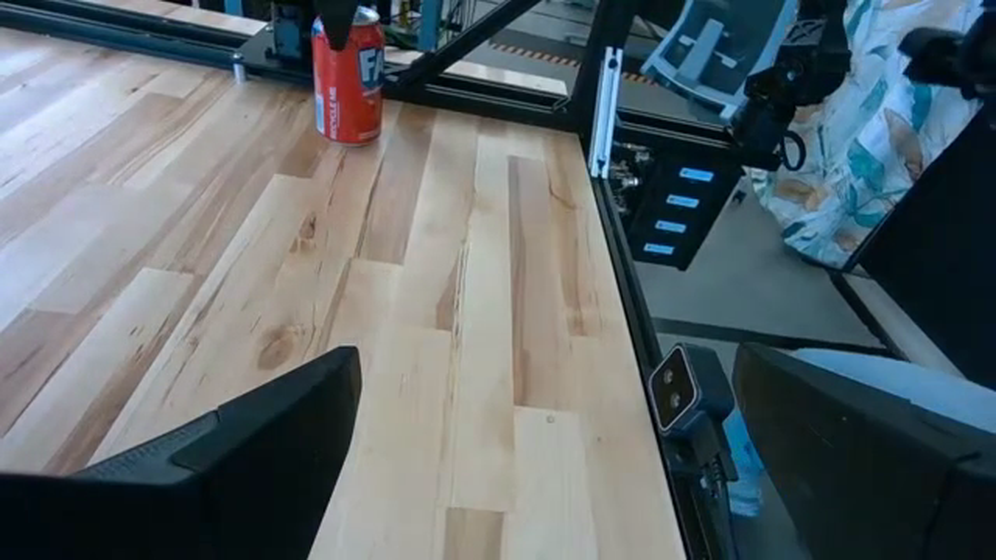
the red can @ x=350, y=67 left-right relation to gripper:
left
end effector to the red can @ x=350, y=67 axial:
0.413 m
